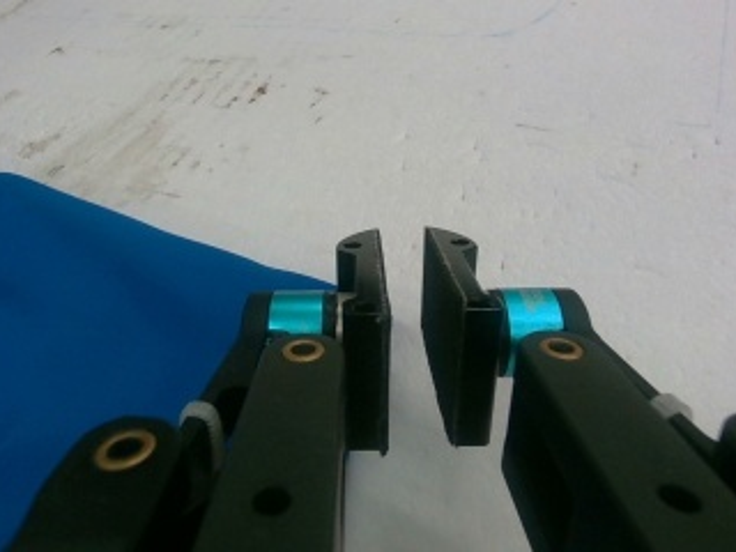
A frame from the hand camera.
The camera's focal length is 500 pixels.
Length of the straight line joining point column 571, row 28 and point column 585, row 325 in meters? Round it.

0.20 m

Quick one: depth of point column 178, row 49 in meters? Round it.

0.29 m

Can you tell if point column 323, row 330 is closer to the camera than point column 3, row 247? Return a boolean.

true

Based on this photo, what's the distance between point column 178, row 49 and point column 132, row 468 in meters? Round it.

0.29 m

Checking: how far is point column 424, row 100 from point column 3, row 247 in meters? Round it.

0.18 m

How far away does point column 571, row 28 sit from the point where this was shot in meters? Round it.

0.23 m

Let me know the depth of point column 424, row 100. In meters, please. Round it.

0.22 m

